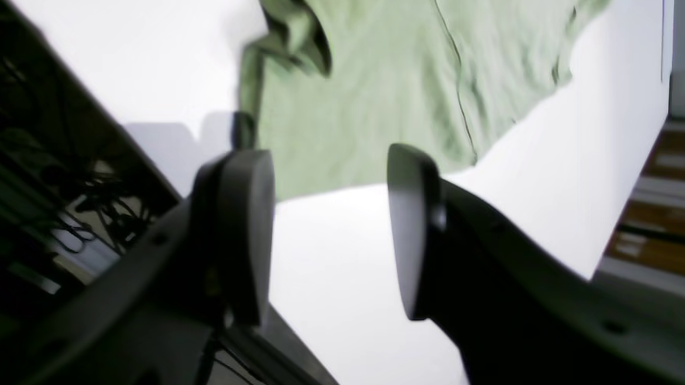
Let me know the depth of the point at (x=430, y=234). [cm] Round it.
=> 9 cm
How far are the point at (x=201, y=129) and the point at (x=241, y=95) from each other, in cm? Round it.
=> 2 cm
Between the point at (x=201, y=129) and the point at (x=358, y=233), what's closest to the camera?
=> The point at (x=201, y=129)
For the point at (x=241, y=95) and the point at (x=573, y=188), whose distance to the camera is larger?
=> The point at (x=573, y=188)
closer to camera: the point at (x=606, y=56) or the point at (x=303, y=228)?
=> The point at (x=303, y=228)
How far are the point at (x=573, y=188) and the point at (x=303, y=228) from each other, in cm? Round it.
=> 46 cm
Between the point at (x=606, y=56) and the point at (x=430, y=234), what's the distance, in cm? Round it.
=> 54 cm
